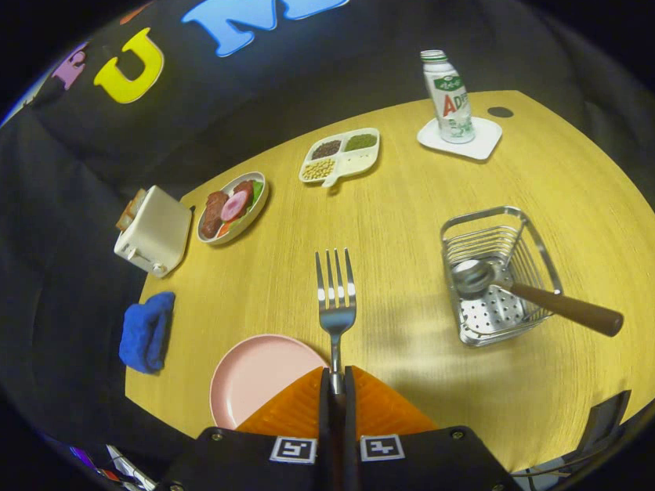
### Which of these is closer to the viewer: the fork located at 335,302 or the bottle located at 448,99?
The fork

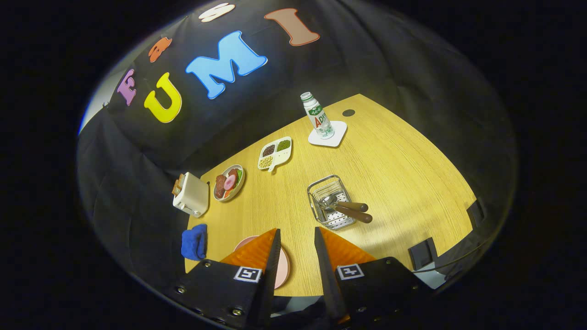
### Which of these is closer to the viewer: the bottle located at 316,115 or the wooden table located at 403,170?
The wooden table

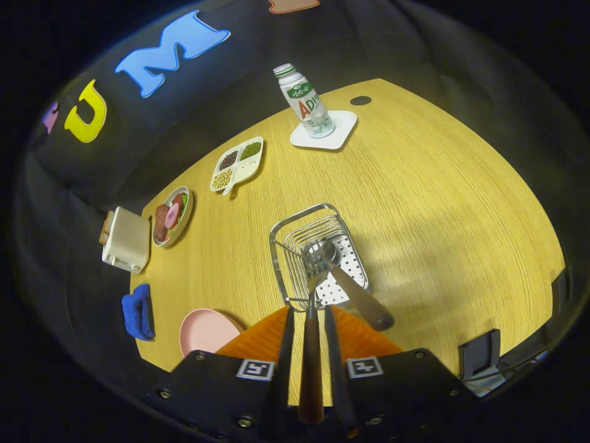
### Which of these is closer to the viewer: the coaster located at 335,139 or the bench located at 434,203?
The bench

